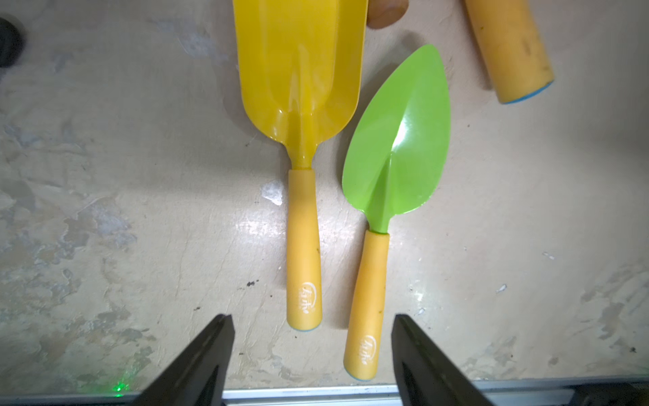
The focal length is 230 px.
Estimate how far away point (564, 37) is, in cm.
15.2
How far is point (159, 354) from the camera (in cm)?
17.8
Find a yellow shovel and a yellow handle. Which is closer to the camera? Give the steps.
Yellow shovel: pixel (298, 38), depth ≈ 11.4 cm
Yellow handle: pixel (368, 303), depth ≈ 16.1 cm
Depths: 11.4 < 16.1
Answer: yellow shovel
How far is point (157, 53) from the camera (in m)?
0.12
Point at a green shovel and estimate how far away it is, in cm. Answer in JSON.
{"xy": [395, 158], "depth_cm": 14.7}
